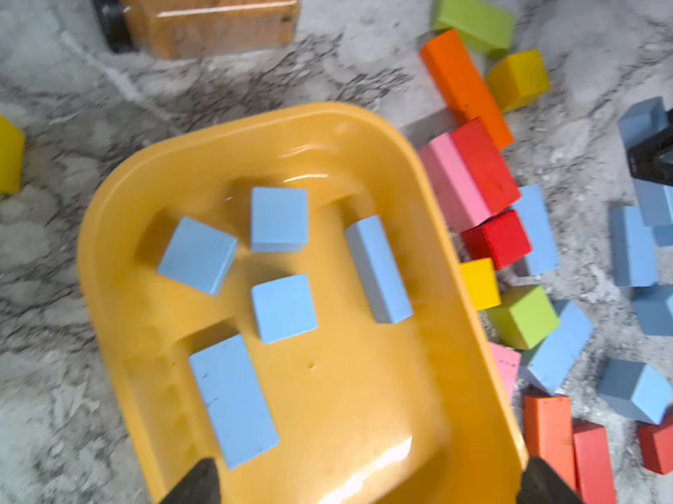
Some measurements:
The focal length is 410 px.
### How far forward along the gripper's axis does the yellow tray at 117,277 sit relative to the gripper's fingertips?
9.9 cm

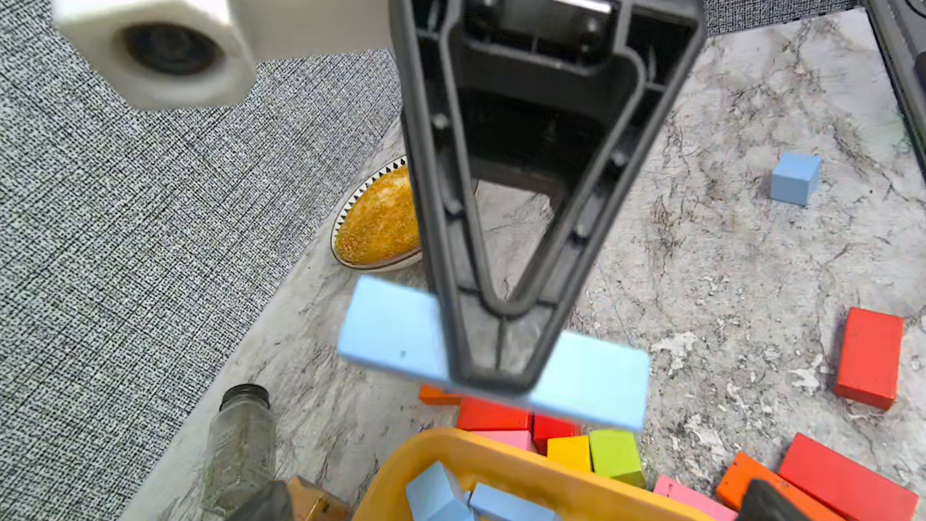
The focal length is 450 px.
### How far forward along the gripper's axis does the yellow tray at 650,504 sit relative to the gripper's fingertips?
9.1 cm

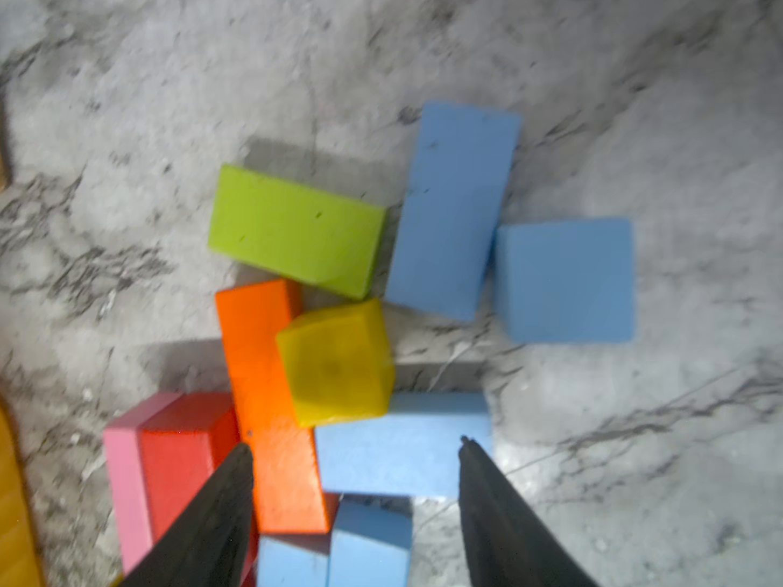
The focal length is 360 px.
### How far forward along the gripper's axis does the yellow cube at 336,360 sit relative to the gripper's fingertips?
2.3 cm

